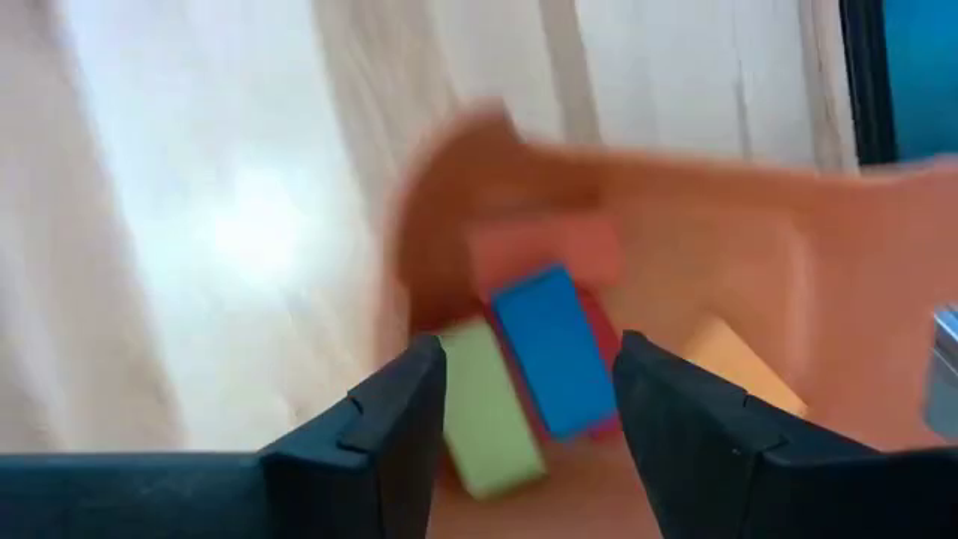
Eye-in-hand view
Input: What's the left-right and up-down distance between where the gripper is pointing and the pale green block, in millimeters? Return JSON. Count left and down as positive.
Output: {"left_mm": 8, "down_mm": 57}
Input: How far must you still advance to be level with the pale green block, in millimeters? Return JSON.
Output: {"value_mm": 44}
